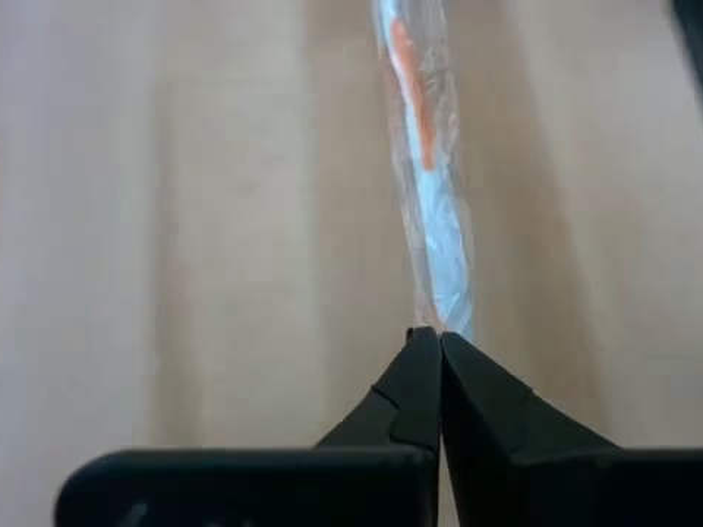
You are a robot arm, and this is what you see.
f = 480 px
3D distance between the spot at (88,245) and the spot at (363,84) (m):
0.098
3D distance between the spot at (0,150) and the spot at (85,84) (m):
0.031
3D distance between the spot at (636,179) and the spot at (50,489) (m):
0.193
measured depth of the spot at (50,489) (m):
0.123
